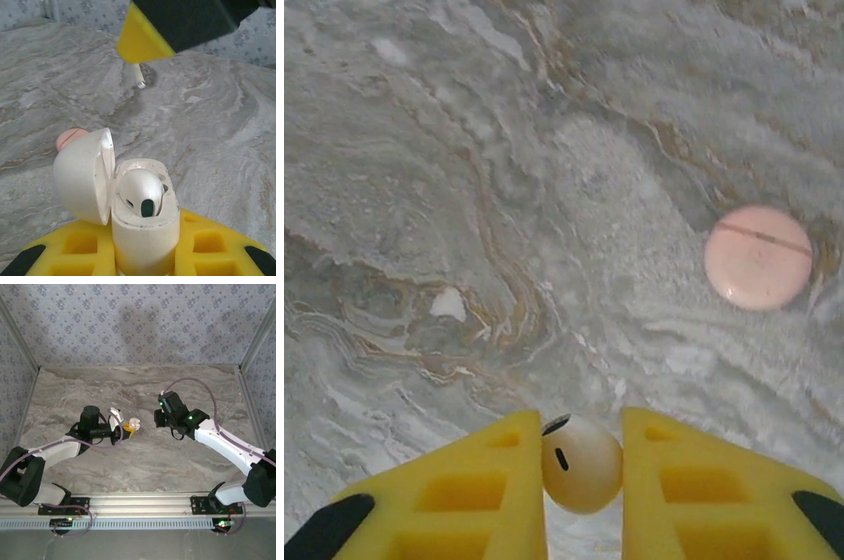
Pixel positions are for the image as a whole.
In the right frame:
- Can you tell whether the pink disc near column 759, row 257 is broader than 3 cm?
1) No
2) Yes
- 2
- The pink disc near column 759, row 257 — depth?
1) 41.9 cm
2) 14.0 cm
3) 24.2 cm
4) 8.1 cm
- 3
